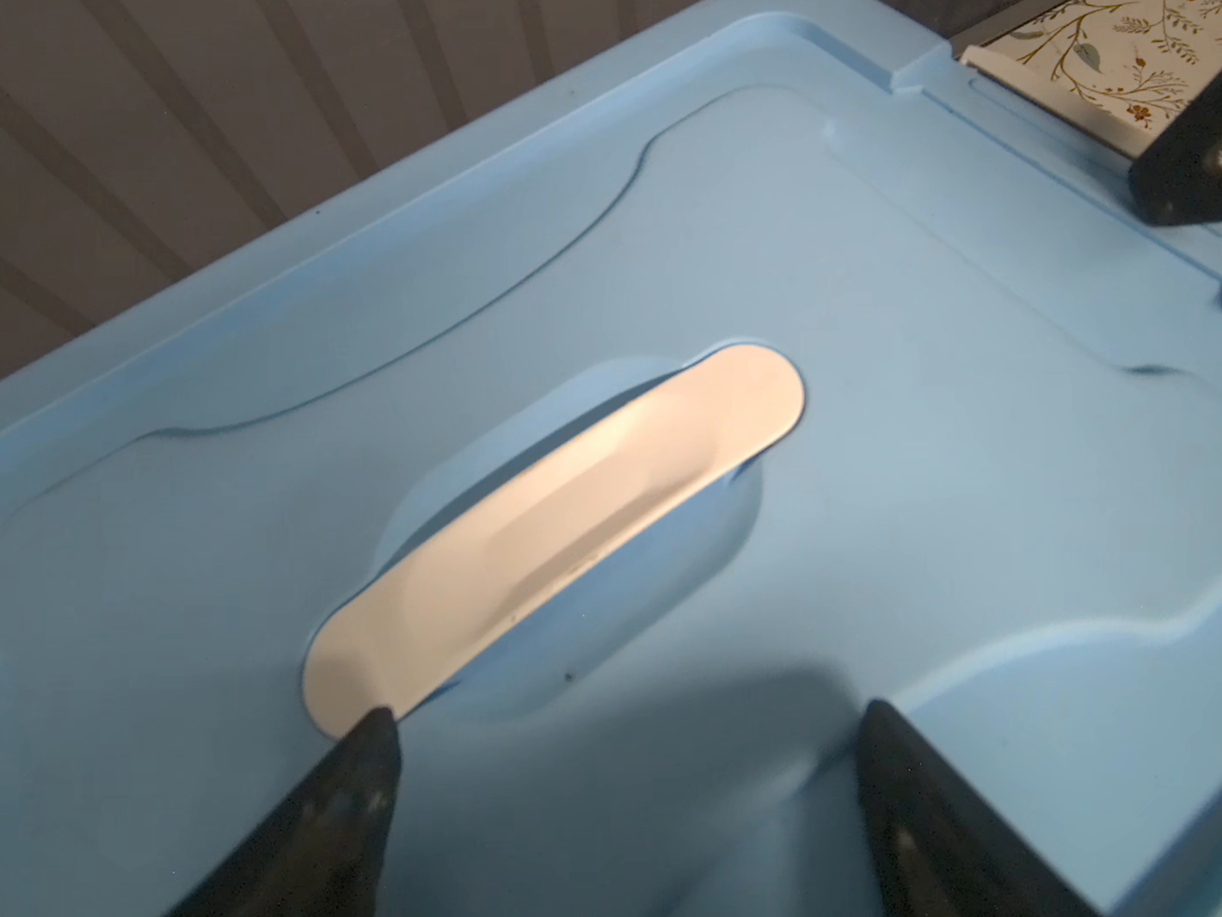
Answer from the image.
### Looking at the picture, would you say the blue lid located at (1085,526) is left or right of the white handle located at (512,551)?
right

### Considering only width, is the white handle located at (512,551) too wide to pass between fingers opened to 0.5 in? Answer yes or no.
yes

